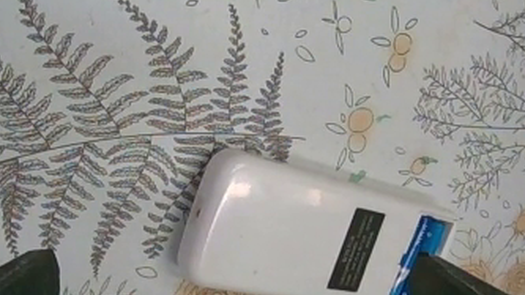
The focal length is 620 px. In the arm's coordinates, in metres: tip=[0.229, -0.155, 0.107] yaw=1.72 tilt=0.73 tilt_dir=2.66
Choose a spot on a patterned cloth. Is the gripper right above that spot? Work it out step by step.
Patterned cloth: at (22, 13)
Spot straight below the gripper: (120, 176)
Error right in the picture ≈ -0.029 m
Error up in the picture ≈ 0.058 m
Picture right, in the arm's axes = (cos(yaw), sin(yaw)) = (cos(1.72), sin(1.72)) = (-0.149, 0.989)
Picture up, in the arm's axes = (-sin(yaw), cos(yaw)) = (-0.989, -0.149)
Move = error right × picture right + error up × picture up = -0.029 × (-0.149, 0.989) + 0.058 × (-0.989, -0.149) = (-0.053, -0.037) m
Goal = tip + move = (0.229, -0.155) + (-0.053, -0.037) = (0.176, -0.192) m
Distance to move = √((-0.053)² + (-0.037)²) = 0.065 m
Lined up (within 0.02 m)? 0.065 ≥ 0.02, so no
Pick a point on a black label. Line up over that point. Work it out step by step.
Black label: at (363, 234)
Spot straight below the gripper: (120, 176)
Error right in the picture ≈ 0.097 m
Error up in the picture ≈ -0.033 m
Picture right, in the arm's axes = (cos(yaw), sin(yaw)) = (cos(1.72), sin(1.72)) = (-0.149, 0.989)
Picture up, in the arm's axes = (-sin(yaw), cos(yaw)) = (-0.989, -0.149)
Move = error right × picture right + error up × picture up = 0.097 × (-0.149, 0.989) + (-0.033) × (-0.989, -0.149) = (0.018, 0.101) m
Goal = tip + move = (0.229, -0.155) + (0.018, 0.101) = (0.247, -0.054) m
Distance to move = √(0.018² + 0.101²) = 0.103 m
Lined up to begin with (within 0.02 m)? 0.103 ≥ 0.02, so no
